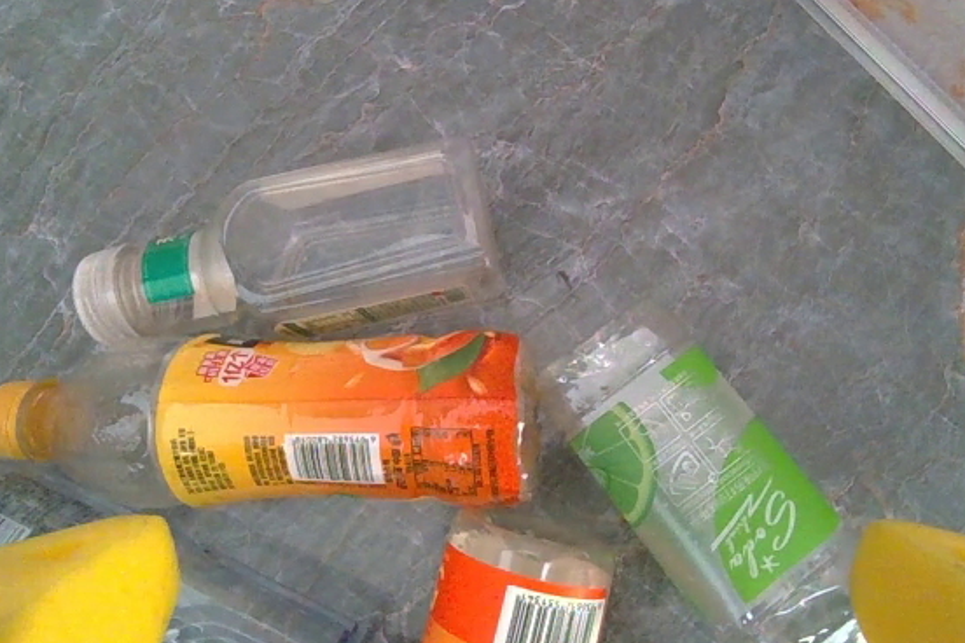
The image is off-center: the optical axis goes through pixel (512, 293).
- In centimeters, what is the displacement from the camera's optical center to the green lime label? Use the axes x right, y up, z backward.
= (5.8, -6.2, -21.4)
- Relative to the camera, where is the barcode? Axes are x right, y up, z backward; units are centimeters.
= (0.1, -9.9, -20.4)
